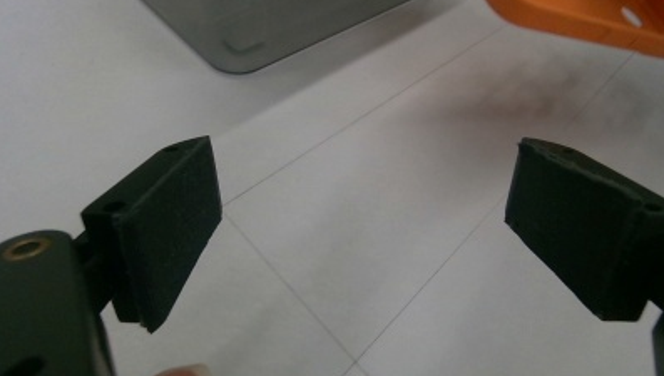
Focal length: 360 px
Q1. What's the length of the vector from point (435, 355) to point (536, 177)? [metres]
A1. 0.100

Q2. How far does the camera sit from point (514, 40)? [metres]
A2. 0.297

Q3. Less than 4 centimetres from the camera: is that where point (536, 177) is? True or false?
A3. false

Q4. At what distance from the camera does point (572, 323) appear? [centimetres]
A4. 17.0

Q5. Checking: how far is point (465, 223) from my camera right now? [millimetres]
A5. 192

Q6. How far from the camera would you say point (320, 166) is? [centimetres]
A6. 19.9

